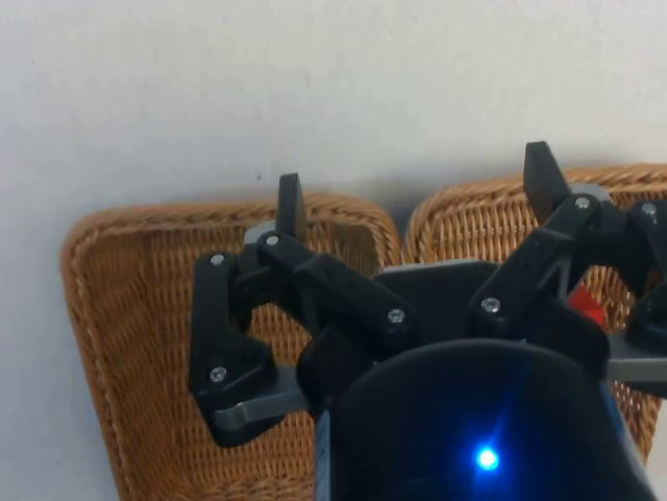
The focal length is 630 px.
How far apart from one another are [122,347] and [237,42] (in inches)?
8.11

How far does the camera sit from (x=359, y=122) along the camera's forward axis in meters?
0.40

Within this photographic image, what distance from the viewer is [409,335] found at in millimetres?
135

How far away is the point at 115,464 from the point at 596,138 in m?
0.39

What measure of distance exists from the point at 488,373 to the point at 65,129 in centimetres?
35.2

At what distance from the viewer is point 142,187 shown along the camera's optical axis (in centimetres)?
41.2

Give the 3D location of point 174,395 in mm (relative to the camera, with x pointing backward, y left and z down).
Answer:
(-476, 120, 100)

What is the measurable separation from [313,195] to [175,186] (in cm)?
10.4

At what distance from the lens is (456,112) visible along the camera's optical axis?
1.333ft

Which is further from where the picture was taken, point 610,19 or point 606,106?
point 606,106

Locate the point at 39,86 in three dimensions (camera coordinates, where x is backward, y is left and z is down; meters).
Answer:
(-0.378, 0.175, -0.104)

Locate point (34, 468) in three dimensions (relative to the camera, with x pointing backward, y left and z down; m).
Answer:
(-0.510, 0.240, 0.164)

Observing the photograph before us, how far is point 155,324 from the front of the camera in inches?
17.57

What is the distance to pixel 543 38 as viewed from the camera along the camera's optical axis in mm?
389

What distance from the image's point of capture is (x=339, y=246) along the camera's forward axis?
1.415ft

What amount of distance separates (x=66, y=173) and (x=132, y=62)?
8.5 centimetres

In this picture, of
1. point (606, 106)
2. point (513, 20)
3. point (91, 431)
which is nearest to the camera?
point (513, 20)

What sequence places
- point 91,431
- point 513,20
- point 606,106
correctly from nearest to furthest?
point 513,20 → point 606,106 → point 91,431

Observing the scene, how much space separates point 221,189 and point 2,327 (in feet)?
0.61

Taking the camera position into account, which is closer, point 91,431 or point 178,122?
point 178,122

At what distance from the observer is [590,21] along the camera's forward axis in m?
0.39

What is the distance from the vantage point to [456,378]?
114mm

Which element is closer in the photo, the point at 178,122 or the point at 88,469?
the point at 178,122
